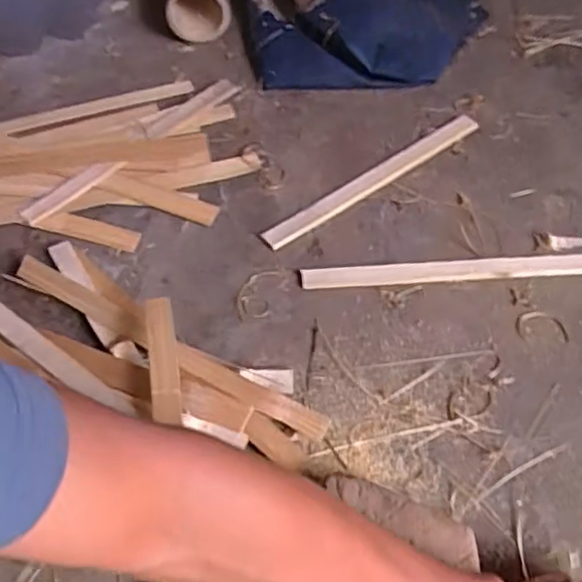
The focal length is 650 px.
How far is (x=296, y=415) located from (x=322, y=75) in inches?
18.23

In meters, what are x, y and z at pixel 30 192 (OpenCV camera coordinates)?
(-0.290, -0.110, 0.765)

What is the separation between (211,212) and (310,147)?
14.7 centimetres

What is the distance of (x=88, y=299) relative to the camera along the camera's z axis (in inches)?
26.04

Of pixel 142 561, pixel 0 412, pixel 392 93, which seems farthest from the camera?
pixel 392 93

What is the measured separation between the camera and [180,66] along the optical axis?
2.989ft

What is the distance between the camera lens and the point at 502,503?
544mm

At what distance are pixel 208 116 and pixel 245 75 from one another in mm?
87

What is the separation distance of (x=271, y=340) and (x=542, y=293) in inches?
11.09

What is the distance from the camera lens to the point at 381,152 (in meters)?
0.77

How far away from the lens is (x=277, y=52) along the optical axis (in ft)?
2.75

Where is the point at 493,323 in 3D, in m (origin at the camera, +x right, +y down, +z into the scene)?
(0.203, 0.033, 0.636)

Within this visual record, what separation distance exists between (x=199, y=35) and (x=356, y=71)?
0.24 metres

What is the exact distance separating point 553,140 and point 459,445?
41.1 centimetres

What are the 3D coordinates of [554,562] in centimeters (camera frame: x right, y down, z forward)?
(21.4, 22.0, 50.1)

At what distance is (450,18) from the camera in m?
0.88

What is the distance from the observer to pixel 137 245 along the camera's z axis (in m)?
0.73

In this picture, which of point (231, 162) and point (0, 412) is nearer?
point (0, 412)

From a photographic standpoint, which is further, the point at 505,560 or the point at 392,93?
the point at 392,93

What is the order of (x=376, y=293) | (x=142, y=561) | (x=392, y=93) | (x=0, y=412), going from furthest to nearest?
1. (x=392, y=93)
2. (x=376, y=293)
3. (x=142, y=561)
4. (x=0, y=412)

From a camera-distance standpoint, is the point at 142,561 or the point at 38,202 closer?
the point at 142,561

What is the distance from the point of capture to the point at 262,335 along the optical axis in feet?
2.13

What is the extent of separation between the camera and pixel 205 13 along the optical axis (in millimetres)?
916
